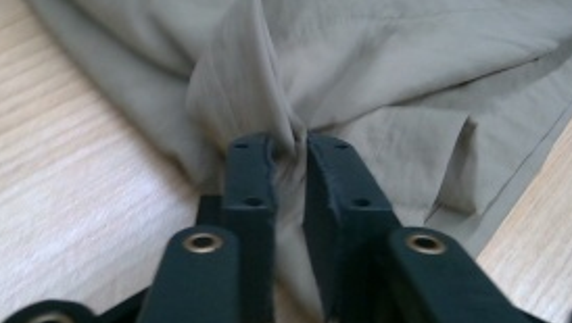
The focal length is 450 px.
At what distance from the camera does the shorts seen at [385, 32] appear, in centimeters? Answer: 18.6 cm.
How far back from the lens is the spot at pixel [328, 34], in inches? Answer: 6.7 in.
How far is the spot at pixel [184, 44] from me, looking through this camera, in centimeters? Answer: 16.1 cm.
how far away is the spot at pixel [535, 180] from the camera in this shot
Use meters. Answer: 0.182 m.
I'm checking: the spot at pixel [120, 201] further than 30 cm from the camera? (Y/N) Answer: N.
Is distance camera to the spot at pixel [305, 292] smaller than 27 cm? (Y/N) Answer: Y.
